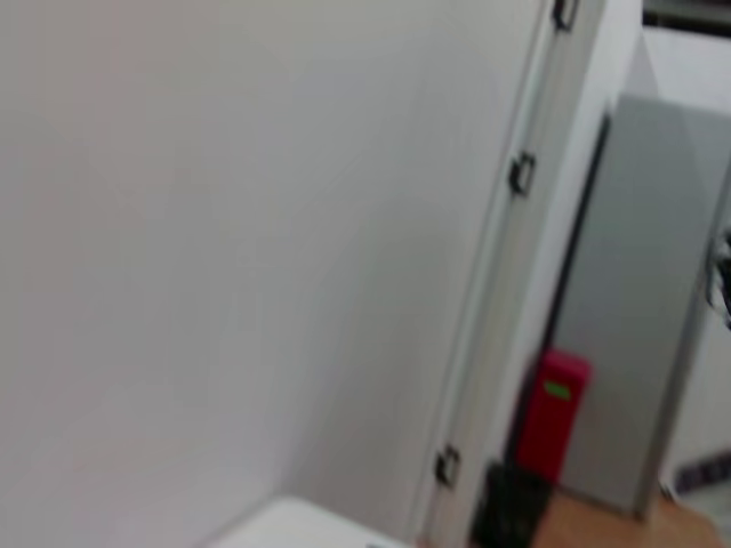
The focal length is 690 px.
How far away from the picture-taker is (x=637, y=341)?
2900 mm

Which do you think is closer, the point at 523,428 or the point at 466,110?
the point at 466,110

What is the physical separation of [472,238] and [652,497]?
7.244 feet

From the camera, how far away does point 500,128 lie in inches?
48.77

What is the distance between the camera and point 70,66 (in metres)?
0.355

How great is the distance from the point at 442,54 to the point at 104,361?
1.973ft

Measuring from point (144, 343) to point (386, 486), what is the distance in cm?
77.7

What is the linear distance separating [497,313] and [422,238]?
1.271m

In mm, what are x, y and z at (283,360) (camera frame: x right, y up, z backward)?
(-72, -80, -673)

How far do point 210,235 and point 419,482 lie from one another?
1.014 meters

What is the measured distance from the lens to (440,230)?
1.057 meters

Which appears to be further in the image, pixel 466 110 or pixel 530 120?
pixel 530 120

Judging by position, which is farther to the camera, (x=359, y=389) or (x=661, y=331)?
(x=661, y=331)

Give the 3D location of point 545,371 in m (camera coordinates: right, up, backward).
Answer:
(0.789, -0.397, -2.941)

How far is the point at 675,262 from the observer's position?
2.831 m

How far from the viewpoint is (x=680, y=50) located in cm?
317.7

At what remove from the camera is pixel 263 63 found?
512 millimetres

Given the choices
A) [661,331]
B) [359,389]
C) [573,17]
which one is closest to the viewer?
[359,389]

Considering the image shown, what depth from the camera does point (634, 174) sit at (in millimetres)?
2845

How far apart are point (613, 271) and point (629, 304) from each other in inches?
5.94

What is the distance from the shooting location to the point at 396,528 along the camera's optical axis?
130.5 cm

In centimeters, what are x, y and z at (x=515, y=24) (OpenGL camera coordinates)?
(25.5, 41.1, -113.6)

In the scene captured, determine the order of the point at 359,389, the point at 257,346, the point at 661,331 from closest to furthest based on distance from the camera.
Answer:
the point at 257,346 < the point at 359,389 < the point at 661,331
